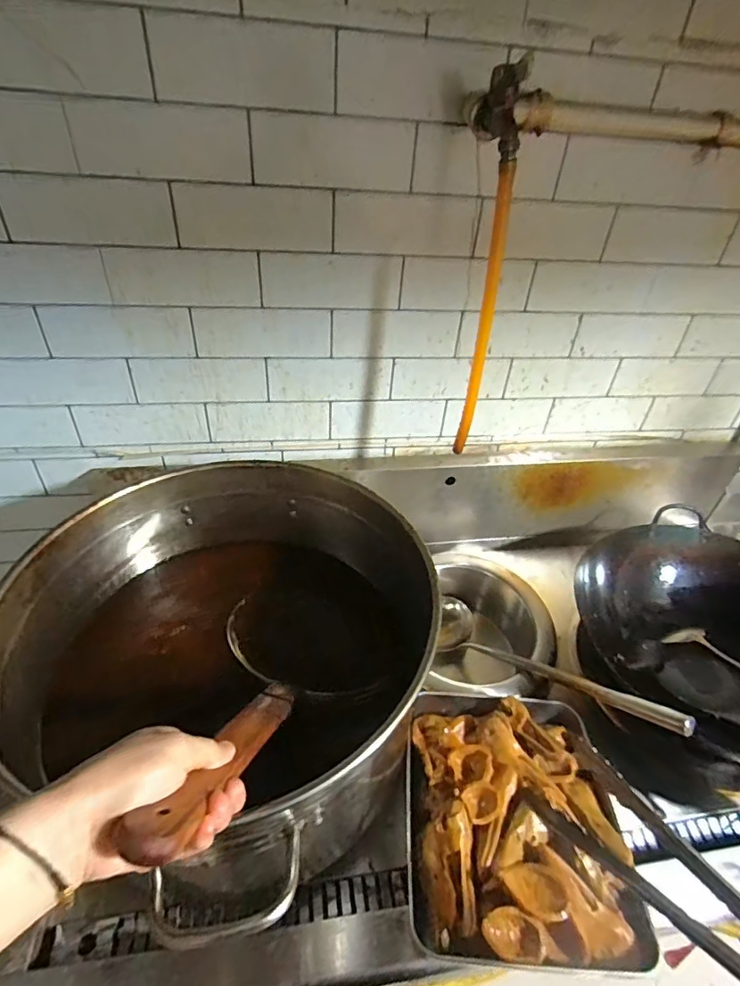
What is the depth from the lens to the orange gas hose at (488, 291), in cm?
62.7
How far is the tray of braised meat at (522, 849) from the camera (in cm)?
60.0
